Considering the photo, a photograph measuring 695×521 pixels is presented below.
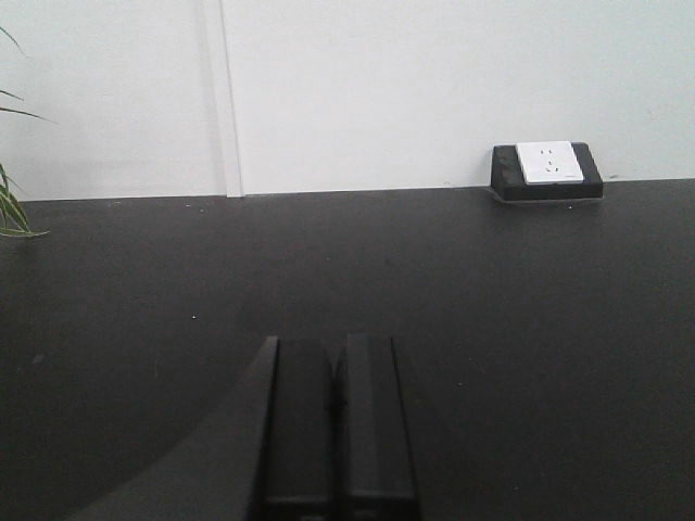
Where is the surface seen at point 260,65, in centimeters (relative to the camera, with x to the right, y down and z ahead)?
(-11.3, -26.4, 82.8)

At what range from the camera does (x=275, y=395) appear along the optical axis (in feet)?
0.319

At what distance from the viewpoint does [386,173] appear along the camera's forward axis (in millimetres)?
885

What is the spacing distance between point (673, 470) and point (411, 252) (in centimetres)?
36.5

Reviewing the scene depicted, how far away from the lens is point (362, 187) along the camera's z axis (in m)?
0.895

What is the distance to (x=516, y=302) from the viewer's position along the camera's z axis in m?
0.518

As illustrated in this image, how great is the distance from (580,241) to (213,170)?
1.847 ft

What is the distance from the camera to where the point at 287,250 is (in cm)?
66.5

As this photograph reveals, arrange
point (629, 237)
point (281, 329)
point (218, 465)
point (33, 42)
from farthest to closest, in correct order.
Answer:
1. point (33, 42)
2. point (629, 237)
3. point (281, 329)
4. point (218, 465)

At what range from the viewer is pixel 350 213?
30.98 inches

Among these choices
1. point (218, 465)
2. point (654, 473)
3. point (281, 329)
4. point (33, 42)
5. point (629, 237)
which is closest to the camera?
point (218, 465)

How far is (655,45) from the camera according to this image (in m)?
0.801

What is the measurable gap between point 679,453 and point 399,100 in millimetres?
627

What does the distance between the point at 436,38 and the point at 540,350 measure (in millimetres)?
534

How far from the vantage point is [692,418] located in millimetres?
357

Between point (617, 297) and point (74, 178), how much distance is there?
813 mm

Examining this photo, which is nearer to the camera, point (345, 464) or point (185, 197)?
point (345, 464)

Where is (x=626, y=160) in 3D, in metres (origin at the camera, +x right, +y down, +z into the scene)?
(0.468, -0.124, 0.868)

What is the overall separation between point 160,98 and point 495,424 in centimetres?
70.7

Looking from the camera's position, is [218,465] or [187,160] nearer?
[218,465]

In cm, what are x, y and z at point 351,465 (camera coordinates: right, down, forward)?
(0.3, 3.3, 7.9)

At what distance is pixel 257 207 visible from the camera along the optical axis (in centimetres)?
82.8
